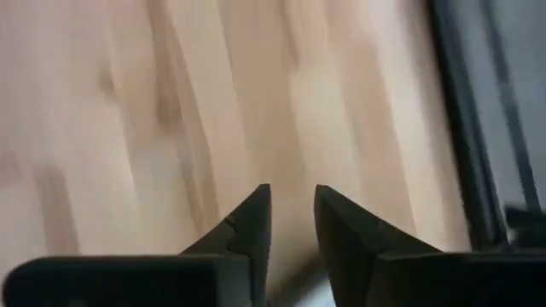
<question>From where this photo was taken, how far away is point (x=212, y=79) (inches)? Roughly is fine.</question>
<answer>Approximately 9 inches.</answer>
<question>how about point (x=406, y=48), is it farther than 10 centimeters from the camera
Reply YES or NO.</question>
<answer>YES.</answer>
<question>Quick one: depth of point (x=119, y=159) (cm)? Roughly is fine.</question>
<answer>Approximately 20 centimeters.</answer>
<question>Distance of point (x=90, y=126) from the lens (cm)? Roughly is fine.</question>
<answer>Approximately 20 centimeters.</answer>
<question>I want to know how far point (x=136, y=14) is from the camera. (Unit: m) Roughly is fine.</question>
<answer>Approximately 0.21 meters.</answer>
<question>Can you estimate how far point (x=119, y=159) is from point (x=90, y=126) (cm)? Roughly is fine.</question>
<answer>Approximately 3 centimeters.</answer>
